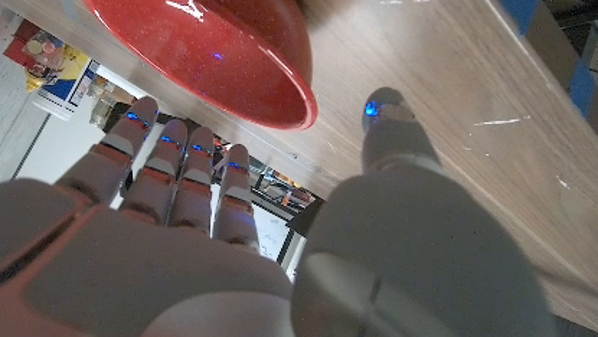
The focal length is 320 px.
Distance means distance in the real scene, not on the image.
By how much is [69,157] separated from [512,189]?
8.010 ft

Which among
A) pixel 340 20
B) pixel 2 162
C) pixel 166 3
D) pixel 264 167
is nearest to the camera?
pixel 340 20

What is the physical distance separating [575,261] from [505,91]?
35.4cm

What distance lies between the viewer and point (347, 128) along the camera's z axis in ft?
1.164

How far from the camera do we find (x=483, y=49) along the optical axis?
17.2 cm

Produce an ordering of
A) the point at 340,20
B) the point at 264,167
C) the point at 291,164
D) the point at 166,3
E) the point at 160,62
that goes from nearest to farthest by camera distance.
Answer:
the point at 340,20 → the point at 166,3 → the point at 160,62 → the point at 291,164 → the point at 264,167

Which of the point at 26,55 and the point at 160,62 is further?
the point at 26,55

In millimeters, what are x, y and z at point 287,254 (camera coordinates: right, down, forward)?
(-122, 673, 2785)

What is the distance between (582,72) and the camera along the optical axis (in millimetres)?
188

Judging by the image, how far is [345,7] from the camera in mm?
181

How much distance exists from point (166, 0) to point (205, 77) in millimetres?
64

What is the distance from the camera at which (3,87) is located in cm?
95.8

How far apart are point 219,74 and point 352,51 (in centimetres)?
11.1

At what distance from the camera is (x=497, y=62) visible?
0.579ft

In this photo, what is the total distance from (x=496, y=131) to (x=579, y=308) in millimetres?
677

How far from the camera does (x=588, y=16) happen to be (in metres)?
1.108

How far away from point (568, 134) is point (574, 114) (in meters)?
0.023

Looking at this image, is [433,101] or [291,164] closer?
[433,101]

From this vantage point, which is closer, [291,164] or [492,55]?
[492,55]

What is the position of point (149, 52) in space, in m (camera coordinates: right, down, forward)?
(-0.122, -0.087, 0.239)

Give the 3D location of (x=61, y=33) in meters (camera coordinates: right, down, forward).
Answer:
(-0.463, -0.242, 0.548)

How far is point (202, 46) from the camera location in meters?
0.248

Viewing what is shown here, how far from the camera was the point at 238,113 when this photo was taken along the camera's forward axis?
0.265 m
